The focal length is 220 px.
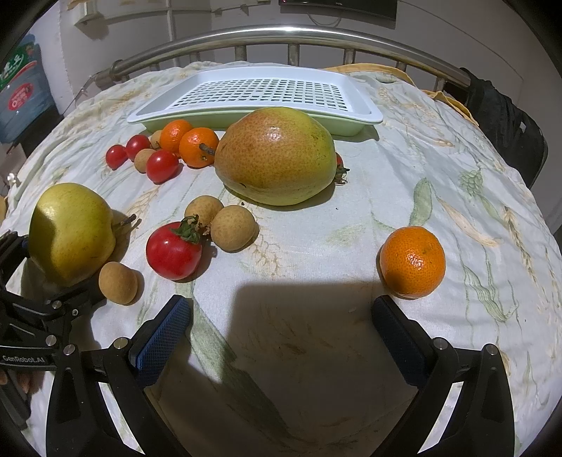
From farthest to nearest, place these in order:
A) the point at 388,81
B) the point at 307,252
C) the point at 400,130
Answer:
the point at 388,81 > the point at 400,130 > the point at 307,252

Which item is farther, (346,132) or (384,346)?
(346,132)

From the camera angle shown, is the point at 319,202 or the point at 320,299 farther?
the point at 319,202

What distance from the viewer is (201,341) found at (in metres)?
0.095

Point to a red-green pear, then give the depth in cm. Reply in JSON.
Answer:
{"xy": [276, 156], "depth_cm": 10.8}

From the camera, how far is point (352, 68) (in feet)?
1.307

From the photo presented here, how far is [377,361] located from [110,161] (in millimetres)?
299

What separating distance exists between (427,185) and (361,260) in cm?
11.8

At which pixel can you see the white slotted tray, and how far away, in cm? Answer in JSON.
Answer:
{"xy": [260, 91], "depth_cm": 28.6}

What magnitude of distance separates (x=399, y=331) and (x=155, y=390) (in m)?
0.119

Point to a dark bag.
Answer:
(506, 123)

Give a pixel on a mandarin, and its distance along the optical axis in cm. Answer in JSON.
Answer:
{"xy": [413, 262], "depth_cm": 9.2}

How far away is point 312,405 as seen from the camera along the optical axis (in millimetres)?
75

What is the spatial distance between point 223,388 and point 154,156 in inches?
6.99

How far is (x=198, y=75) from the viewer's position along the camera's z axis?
1.093 feet

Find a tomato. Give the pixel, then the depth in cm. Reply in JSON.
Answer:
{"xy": [174, 250], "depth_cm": 10.1}

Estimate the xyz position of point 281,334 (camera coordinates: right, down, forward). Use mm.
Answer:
(1, 48, 98)

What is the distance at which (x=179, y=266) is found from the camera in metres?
0.104

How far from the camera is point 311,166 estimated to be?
0.114 metres

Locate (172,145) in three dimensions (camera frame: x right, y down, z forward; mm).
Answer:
(-103, -86, 177)

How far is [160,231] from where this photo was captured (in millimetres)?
105

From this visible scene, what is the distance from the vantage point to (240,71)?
0.337 metres
